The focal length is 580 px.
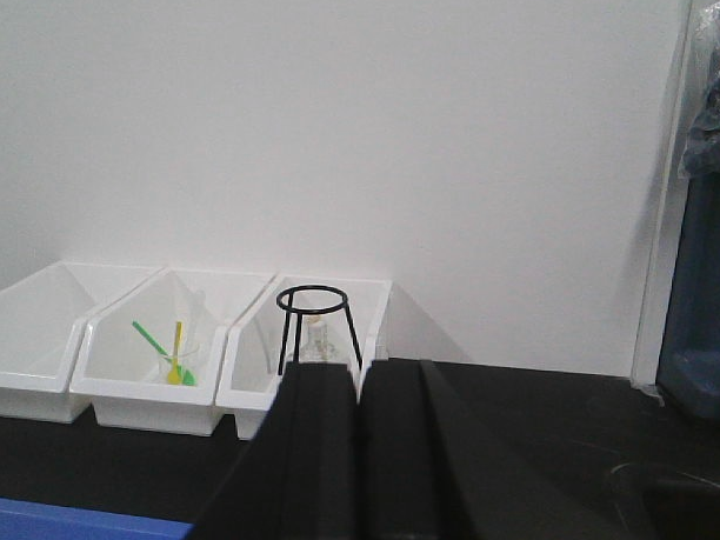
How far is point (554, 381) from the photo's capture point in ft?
2.440

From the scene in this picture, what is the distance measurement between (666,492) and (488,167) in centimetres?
38.4

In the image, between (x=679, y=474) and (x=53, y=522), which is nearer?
(x=53, y=522)

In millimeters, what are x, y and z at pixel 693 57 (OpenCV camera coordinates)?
(357, -229, 623)

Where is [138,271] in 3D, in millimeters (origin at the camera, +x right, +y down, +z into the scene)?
(-306, 1, 801)

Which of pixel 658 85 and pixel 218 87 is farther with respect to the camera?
pixel 218 87

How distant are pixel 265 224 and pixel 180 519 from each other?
0.374 meters

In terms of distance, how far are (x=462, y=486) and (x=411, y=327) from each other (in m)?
0.709

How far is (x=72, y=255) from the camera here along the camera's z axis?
81.6cm

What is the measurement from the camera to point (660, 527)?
1.705 feet

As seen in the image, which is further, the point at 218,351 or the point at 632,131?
the point at 632,131

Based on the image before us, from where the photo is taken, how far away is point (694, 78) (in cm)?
62.6

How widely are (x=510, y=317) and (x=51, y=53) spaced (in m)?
0.674

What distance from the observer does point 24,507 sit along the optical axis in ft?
1.550

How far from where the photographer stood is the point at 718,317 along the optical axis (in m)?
0.688

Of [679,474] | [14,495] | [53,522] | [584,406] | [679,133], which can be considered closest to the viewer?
[53,522]

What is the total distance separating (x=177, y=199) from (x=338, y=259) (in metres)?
0.228

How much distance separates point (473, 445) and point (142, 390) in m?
0.568

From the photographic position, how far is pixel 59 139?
2.507ft

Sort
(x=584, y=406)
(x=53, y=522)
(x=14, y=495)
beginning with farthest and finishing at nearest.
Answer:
(x=584, y=406) → (x=14, y=495) → (x=53, y=522)

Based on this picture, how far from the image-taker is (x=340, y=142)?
71.5cm

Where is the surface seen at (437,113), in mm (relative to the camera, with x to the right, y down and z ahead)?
(91, -187, 688)

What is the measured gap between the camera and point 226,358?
596mm
